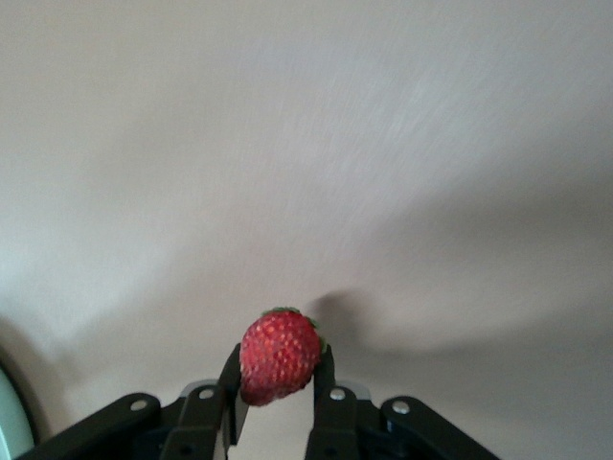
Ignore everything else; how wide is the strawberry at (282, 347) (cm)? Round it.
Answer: 3 centimeters.
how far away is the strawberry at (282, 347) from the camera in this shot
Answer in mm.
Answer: 127 millimeters.
